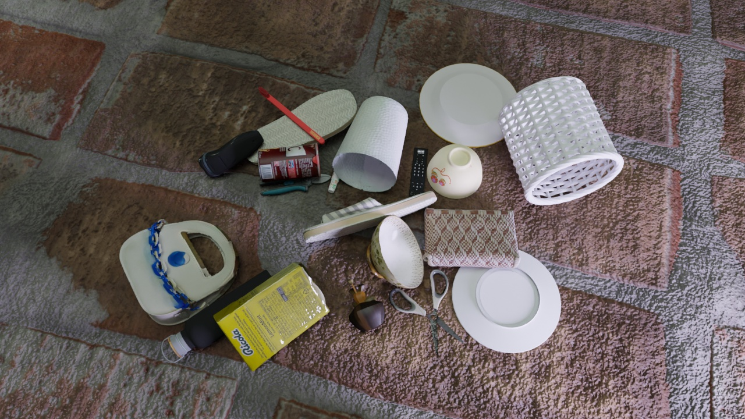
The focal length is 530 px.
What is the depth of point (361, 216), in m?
1.018
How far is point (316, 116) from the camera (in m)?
1.129
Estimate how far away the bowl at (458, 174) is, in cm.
110.7
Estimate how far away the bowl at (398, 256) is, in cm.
101.3
